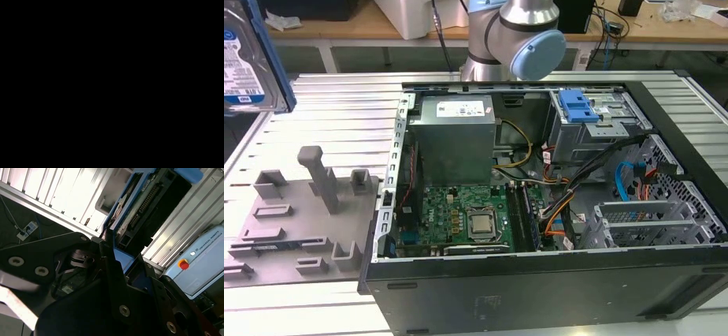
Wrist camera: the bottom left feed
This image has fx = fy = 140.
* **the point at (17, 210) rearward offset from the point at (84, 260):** 1104 mm.
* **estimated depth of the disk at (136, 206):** 129 mm.
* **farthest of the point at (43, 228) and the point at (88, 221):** The point at (43, 228).
